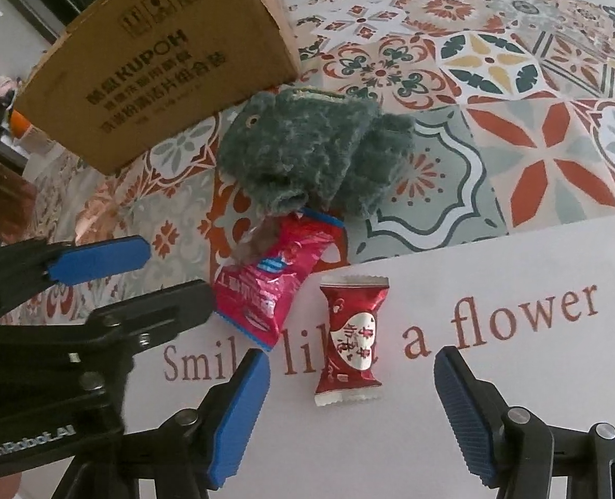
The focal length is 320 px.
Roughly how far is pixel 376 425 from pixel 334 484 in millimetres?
43

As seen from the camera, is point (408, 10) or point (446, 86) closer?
point (446, 86)

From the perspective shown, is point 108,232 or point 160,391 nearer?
point 160,391

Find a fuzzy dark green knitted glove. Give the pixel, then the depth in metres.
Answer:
[310,152], 0.165 metres

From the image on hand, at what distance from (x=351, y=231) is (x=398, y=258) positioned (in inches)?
1.24

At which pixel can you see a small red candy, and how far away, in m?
[351, 338], 0.142 m

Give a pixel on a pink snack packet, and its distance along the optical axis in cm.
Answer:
(273, 291), 15.8 cm

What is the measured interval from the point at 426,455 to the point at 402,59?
0.272 metres

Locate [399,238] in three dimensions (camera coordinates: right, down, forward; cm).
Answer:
(5.0, -0.7, 17.0)

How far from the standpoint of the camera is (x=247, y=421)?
0.088 meters

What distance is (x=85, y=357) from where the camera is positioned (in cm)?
7.3

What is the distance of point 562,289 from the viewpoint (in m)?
0.128

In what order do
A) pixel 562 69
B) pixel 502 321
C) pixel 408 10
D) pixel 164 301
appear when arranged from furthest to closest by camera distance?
pixel 408 10 → pixel 562 69 → pixel 502 321 → pixel 164 301

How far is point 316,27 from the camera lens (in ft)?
0.888

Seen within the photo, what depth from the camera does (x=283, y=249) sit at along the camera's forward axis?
15.8cm

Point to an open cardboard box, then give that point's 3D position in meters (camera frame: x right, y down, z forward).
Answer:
[164, 63], at (-0.113, -0.141, 0.197)

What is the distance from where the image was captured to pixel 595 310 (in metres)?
0.117

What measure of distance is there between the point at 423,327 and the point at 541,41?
0.905 feet

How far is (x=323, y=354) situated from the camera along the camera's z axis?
16.3 centimetres

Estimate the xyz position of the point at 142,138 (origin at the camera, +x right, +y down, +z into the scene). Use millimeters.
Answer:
(-159, -106, 263)

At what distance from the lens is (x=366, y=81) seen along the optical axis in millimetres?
218
